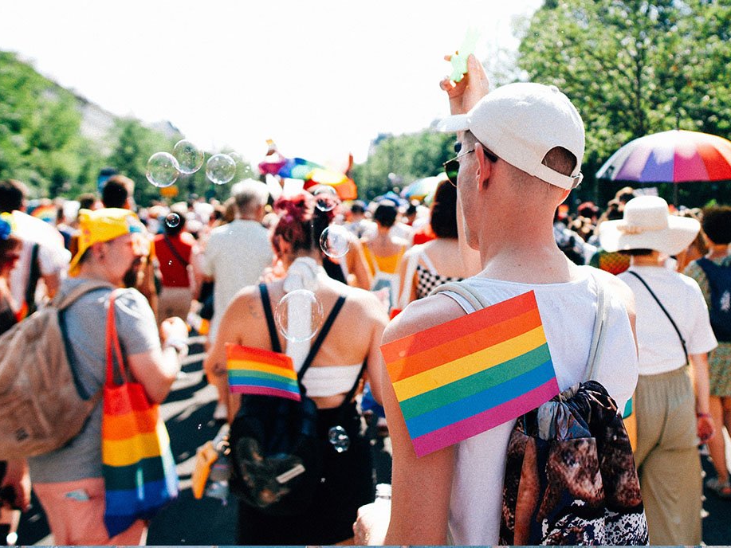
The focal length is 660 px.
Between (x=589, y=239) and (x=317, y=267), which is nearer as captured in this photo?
(x=317, y=267)

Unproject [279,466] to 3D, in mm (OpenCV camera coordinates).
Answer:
(-306, 686, 2360)

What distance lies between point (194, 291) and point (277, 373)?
4107 mm

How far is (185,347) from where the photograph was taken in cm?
304

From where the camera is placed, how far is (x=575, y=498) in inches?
43.5

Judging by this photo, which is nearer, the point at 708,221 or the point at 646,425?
the point at 646,425

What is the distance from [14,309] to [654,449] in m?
3.75

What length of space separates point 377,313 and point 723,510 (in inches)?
122

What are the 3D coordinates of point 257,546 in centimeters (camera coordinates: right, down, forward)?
(-43, 108, 262)

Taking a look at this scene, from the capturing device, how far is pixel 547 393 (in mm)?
1162

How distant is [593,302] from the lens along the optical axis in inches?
51.9

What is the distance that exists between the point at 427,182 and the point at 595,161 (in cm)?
1289

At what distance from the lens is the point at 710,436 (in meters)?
3.51

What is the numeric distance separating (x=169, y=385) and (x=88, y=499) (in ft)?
1.76

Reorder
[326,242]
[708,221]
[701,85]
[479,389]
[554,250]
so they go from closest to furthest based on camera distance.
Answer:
1. [479,389]
2. [554,250]
3. [326,242]
4. [708,221]
5. [701,85]

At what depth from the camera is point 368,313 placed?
271cm

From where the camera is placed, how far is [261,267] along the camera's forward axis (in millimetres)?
5100

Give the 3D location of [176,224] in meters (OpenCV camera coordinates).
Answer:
(-1.06, -0.28, 3.71)

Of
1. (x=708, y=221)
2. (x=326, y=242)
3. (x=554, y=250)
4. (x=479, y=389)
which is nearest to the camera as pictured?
(x=479, y=389)

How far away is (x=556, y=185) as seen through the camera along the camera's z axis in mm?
1321

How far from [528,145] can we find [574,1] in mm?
16706

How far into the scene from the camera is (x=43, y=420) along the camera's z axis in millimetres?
2551

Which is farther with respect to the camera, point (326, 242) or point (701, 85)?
point (701, 85)
